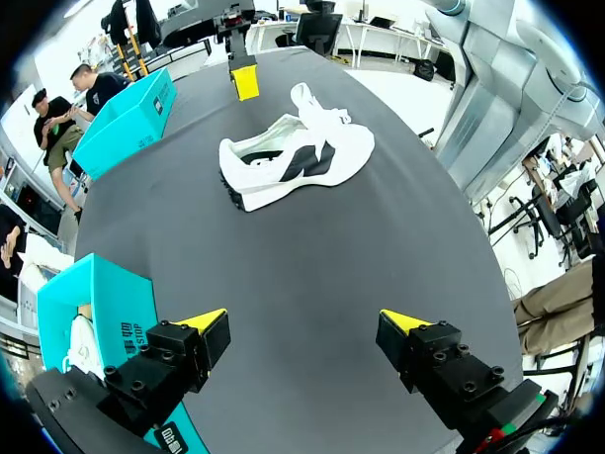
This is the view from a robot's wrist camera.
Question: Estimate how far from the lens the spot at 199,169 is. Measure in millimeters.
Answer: 393 millimeters

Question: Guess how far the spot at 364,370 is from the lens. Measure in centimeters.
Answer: 23 centimeters

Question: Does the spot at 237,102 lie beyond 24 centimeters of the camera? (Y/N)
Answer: Y

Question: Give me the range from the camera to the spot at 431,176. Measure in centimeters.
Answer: 39 centimeters

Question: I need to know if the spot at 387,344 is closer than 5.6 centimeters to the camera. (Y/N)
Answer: N

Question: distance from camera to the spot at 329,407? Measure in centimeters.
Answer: 21 centimeters

